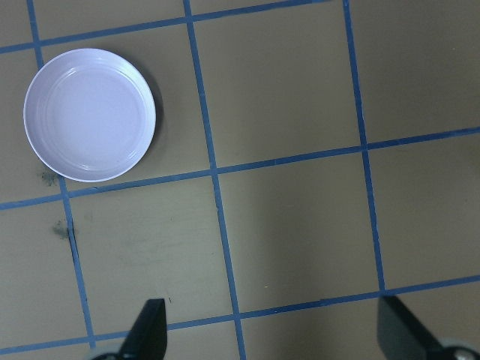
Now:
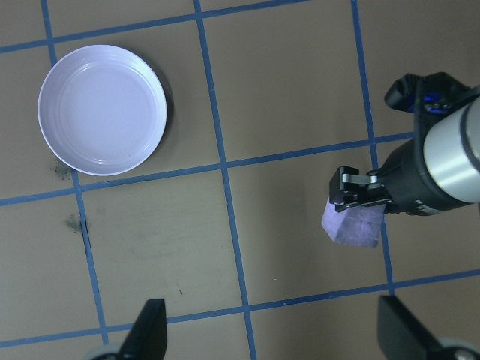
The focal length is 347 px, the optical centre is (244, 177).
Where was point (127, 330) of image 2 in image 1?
[116, 338]
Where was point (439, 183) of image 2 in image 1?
moved
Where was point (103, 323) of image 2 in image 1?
[91, 332]
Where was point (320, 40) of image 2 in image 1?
[312, 44]
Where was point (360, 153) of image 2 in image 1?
[353, 159]
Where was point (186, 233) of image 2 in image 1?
[176, 240]
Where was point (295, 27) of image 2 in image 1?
[286, 31]
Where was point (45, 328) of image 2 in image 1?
[31, 336]
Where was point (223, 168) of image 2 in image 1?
[213, 174]
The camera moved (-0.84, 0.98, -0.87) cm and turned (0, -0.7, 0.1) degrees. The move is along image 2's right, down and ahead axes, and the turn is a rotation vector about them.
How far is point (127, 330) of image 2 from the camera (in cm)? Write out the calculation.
In image 1: (116, 338)
Lens distortion: small
With the camera's turn undone = (116, 338) rotated by (0, 0.7, -0.1) degrees = (121, 338)
Shift in y = 338 − 330 = 8 px, too small to triangulate
Estimated depth ≈ 57.5 cm
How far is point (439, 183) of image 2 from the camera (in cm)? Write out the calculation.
In image 1: it moved, so can't triangulate
Estimated depth ≈ 29.8 cm
